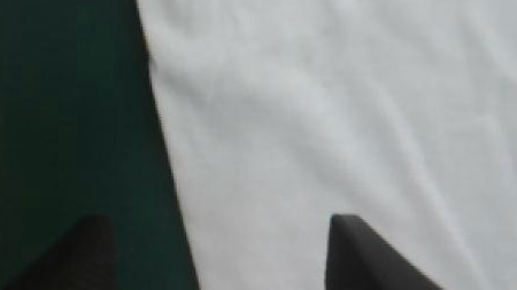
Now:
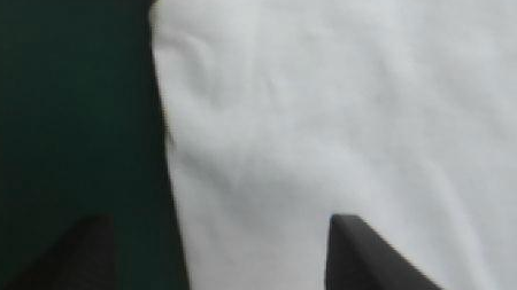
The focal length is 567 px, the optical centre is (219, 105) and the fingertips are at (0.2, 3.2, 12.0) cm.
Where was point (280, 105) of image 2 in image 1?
[244, 35]
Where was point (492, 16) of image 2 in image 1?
out of view
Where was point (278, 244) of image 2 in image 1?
[249, 151]
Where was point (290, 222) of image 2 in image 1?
[257, 132]
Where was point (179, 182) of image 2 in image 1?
[162, 99]
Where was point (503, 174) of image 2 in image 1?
[438, 94]
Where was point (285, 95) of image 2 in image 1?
[247, 27]
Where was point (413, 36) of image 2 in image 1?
out of view
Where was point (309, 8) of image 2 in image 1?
out of view
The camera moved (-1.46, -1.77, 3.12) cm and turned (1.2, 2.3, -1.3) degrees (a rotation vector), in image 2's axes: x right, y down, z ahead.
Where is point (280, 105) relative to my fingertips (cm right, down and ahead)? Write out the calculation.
Match in image 1: (244, 35)
Lens distortion: small
Corrected for the turn = (244, 35) rotated by (-1.2, -2.3, 1.3) degrees = (223, 47)
Parallax in y = 47 - 105 = -58 px
Pixels from centre = 47 - 105 = -58 px
Depth = (focal length * move down - pixels from centre * move ahead) / parallax = (567 * (-1.77) - (-58) * 3.12) / (-58) = (-1003.59 - (-180.96)) / (-58) = -822.63 / (-58) = 14.2 cm
Right of the camera = (x - centre x) * depth / focal length = (280 - 219) * 14.2 / 567 = 1.5 cm
Down from the camera = (y - centre y) * depth / focal length = (105 - 105) * 14.2 / 567 = 0.0 cm
From the fingertips = (right, down, depth) - fingertips = (1.5, 0.0, 14.2) - (0.2, 3.2, 12.0) = (1.3, -3.2, 2.2) cm
Between the fingers? no
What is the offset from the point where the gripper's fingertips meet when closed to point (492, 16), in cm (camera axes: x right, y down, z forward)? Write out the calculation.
Match in image 1: out of view, so can't triangulate
Depth by eye: about 14.8 cm
Right of the camera = (x - centre x) * depth / focal length = (492 - 219) * 14.8 / 567 = 7.1 cm
Down from the camera = (y - centre y) * depth / focal length = (16 - 105) * 14.8 / 567 = -2.3 cm
From the fingertips = (right, down, depth) - fingertips = (7.1, -2.3, 14.8) - (0.2, 3.2, 12.0) = (6.9, -5.5, 2.8) cm
Between the fingers? no
